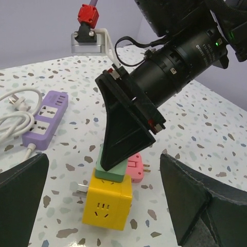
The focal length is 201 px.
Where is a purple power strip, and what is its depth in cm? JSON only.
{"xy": [45, 117], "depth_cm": 41.4}
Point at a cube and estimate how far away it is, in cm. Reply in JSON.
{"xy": [107, 202], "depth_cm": 25.6}
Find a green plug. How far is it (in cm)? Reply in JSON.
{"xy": [113, 169], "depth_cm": 27.0}
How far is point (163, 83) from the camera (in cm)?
22.7
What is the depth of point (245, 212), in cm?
5.4
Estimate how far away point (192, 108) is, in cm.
61.3
